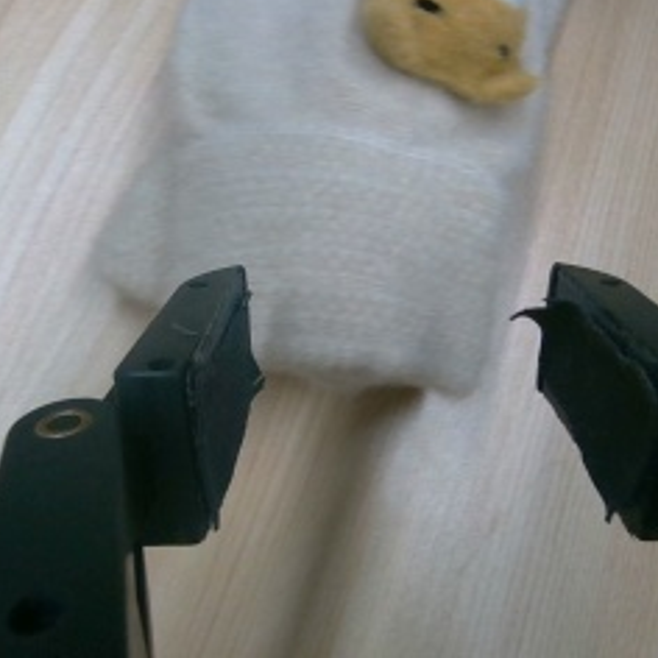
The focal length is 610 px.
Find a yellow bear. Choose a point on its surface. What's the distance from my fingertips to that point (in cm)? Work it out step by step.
Where the fingertips would meet: at (411, 358), depth ≈ 11.2 cm
Yellow bear: at (444, 34), depth ≈ 17.0 cm
Ahead = object depth − fingertip depth = 17.0 − 11.2 = 5.8 cm
Right of the fingertips ≈ 1.5 cm
Down from the fingertips ≈ -8.8 cm
Straight-line distance = √(ahead² + right² + down²) = √(5.8² + 1.5² + (-8.8)²) = 10.6 cm
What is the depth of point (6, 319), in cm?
14.6
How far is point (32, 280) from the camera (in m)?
0.149
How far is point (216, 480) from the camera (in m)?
0.083
